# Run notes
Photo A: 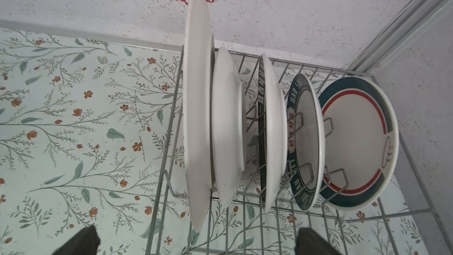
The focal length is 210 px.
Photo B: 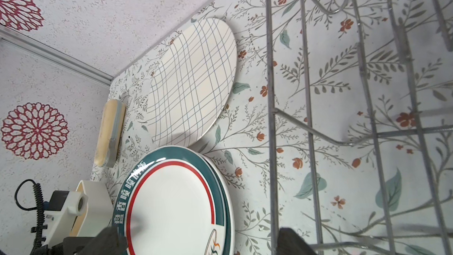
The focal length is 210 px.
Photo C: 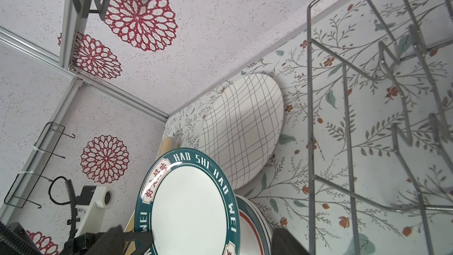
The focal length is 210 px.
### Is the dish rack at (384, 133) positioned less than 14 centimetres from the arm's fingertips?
No.

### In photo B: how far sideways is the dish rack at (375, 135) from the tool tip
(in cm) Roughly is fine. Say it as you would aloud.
Right fifteen centimetres.

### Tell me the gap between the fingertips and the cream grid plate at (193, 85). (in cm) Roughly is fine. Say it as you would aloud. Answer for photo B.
Thirty-four centimetres.

